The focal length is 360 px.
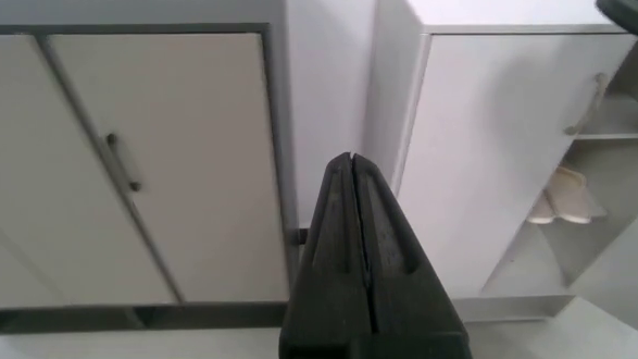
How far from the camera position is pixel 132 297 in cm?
87.7

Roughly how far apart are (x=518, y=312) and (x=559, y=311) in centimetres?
10.3

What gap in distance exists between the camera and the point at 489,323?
3.334ft

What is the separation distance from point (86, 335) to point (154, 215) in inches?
23.40

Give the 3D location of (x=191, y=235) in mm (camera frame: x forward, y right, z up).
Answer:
(711, -254, -112)

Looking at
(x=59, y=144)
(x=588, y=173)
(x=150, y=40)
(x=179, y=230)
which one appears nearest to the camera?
(x=150, y=40)

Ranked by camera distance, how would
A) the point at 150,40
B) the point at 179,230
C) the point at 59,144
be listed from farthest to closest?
1. the point at 179,230
2. the point at 59,144
3. the point at 150,40

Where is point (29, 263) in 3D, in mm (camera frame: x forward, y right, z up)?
(765, -621, -181)

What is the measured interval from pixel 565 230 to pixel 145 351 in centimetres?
117.3

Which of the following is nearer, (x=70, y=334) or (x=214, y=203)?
(x=214, y=203)

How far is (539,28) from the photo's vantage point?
441mm

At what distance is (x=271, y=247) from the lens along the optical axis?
2.444 ft

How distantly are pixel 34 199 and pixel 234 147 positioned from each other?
38.5cm

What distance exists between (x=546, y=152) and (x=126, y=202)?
0.730 metres

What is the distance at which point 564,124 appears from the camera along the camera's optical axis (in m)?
0.547

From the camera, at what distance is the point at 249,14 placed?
0.461 metres

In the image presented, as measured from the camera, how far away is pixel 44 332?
98.7 centimetres

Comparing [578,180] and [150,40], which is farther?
[578,180]

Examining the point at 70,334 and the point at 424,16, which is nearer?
the point at 424,16

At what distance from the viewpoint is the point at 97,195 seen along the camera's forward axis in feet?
2.043

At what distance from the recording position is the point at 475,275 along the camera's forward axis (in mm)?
867

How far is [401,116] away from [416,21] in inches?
5.58

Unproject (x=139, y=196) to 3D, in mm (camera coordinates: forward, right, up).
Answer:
(630, -317, -30)
